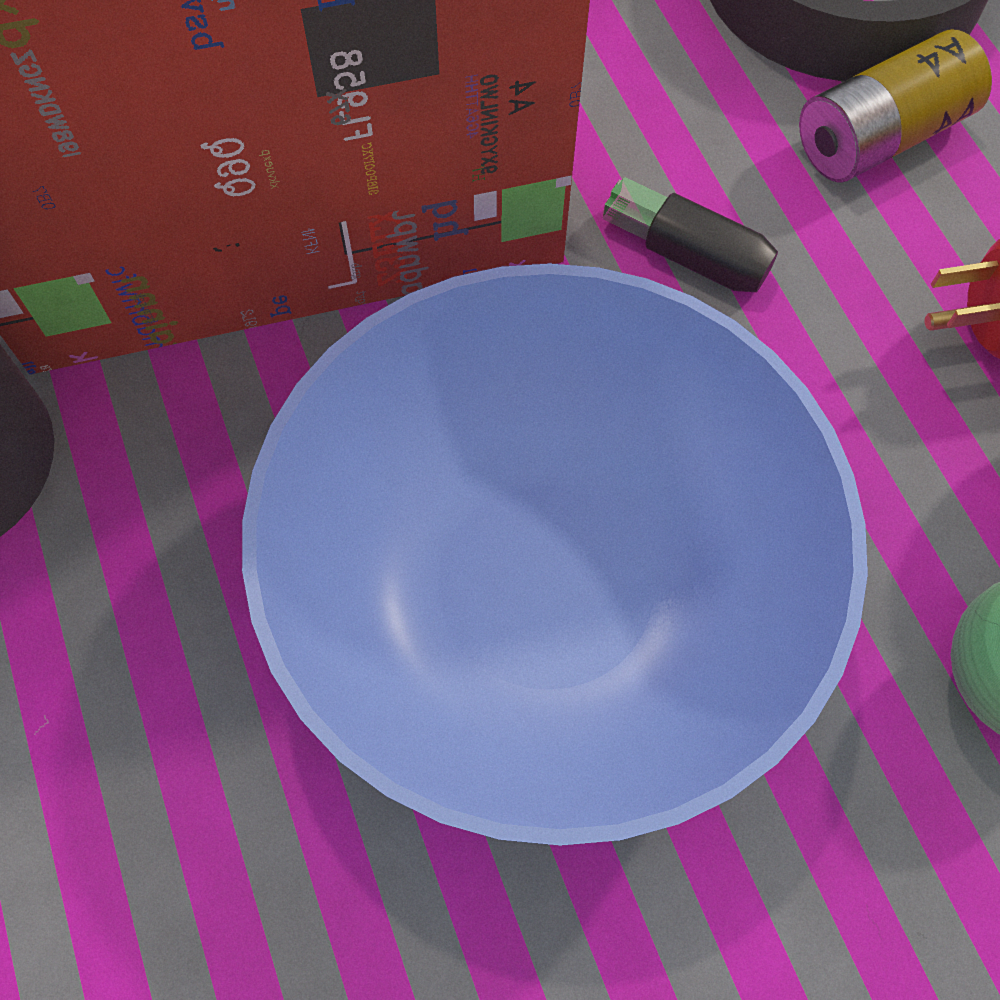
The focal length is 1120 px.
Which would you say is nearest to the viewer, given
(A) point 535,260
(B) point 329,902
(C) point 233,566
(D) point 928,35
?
(B) point 329,902

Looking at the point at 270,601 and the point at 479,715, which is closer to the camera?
the point at 270,601

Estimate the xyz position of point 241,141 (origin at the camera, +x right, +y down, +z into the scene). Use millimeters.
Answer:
(-57, -79, 249)

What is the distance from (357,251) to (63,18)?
0.324ft

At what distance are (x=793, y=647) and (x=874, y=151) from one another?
6.11 inches

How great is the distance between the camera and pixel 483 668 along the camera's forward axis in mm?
270

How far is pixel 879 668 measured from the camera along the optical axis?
0.904 feet

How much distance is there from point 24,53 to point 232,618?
0.134 m

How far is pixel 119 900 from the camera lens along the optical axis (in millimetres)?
252

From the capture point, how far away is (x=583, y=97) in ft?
1.144

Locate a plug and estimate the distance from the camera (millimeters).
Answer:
(692, 235), 311 millimeters

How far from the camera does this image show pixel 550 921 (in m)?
0.251

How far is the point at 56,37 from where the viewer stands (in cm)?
21.3

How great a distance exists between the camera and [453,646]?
273 millimetres

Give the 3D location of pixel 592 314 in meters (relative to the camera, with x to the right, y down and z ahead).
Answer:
(0.023, -0.046, 0.277)

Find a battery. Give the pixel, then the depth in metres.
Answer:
[895,105], 0.317 metres

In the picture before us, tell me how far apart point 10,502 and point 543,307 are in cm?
14.2

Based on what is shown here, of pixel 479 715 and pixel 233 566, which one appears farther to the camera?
pixel 233 566

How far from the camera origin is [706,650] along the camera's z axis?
267mm
